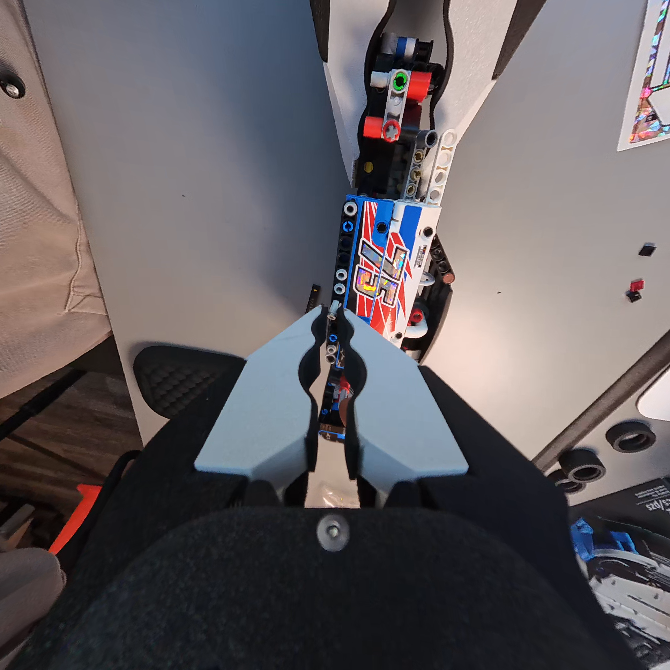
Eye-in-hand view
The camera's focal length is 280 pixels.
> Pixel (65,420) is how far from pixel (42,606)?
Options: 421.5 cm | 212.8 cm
212.8 cm
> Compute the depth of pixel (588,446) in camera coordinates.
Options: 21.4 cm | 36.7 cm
36.7 cm
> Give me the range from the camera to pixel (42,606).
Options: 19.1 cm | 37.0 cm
19.1 cm
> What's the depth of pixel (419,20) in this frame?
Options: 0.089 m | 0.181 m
0.181 m
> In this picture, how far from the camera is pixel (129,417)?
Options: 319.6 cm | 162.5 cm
162.5 cm
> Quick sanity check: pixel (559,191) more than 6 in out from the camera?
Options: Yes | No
Yes
